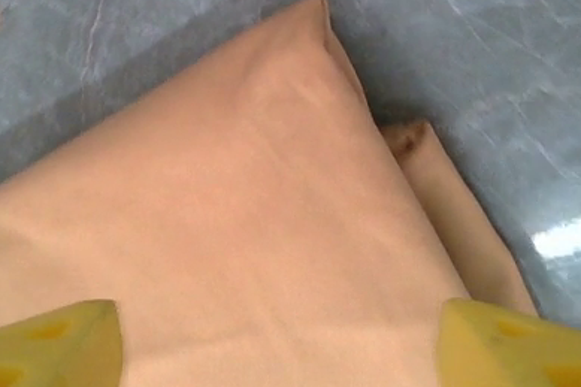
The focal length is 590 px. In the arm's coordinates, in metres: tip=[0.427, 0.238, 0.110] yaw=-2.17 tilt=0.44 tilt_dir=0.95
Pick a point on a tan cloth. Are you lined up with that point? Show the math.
Tan cloth: pixel (239, 208)
Where the gripper would land: (409, 117)
Gap right in the image ≈ -0.045 m
Gap up in the image ≈ -0.032 m
Image right, in the arm's axes = (cos(yaw), sin(yaw)) = (cos(-2.17), sin(-2.17)) = (-0.564, -0.826)
Image up, in the arm's axes = (-sin(yaw), cos(yaw)) = (0.826, -0.564)
Move = gap right × image right + gap up × image up = -0.045 × (-0.564, -0.826) + (-0.032) × (0.826, -0.564) = (-0.001, 0.055) m
New position = tip + move = (0.427, 0.238) + (-0.001, 0.055) = (0.426, 0.293) m
Distance to move = √((-0.001)² + 0.055²) = 0.055 m
Lined up (within 0.02 m)? 0.055 ≥ 0.02, so no
